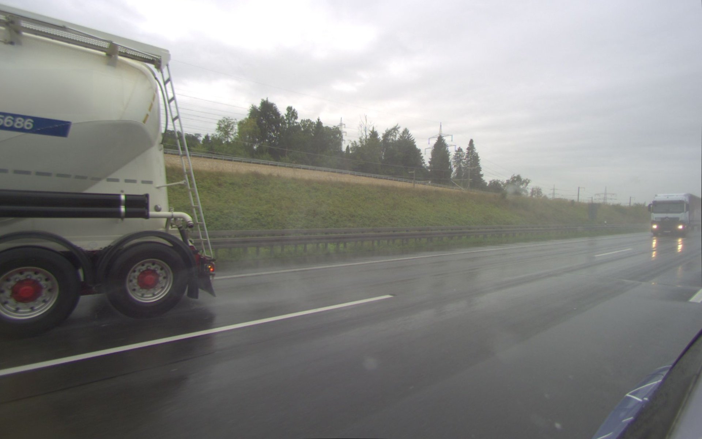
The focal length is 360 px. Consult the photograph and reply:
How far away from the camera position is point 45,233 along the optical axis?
15.4ft

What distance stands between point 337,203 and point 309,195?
1.72 metres

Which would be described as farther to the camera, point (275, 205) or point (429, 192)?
point (429, 192)

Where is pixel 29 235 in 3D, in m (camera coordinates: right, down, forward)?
(-4.02, 0.24, 4.60)

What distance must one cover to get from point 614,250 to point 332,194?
47.6ft

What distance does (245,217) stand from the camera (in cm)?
1599

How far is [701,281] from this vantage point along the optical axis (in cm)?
844

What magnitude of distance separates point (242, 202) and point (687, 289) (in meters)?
15.5

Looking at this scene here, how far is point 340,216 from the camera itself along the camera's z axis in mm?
20160

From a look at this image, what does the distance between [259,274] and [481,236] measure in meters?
17.3

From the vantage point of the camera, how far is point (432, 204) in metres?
28.4

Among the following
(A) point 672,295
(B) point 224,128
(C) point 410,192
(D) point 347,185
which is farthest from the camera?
(C) point 410,192

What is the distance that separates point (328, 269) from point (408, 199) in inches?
720

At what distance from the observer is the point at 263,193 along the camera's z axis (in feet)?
63.1

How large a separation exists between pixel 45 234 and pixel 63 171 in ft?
2.70

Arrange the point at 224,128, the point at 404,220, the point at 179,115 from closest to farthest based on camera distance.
1. the point at 179,115
2. the point at 224,128
3. the point at 404,220

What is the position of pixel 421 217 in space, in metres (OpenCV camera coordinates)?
(4.98, 0.15, 24.14)

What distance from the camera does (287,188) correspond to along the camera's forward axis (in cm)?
2111

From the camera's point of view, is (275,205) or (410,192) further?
(410,192)

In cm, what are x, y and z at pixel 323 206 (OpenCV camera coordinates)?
(-131, -48, 2057)

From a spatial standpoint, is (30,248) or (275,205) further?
(275,205)

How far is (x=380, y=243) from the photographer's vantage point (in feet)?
53.9

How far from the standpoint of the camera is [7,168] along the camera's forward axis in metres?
4.27
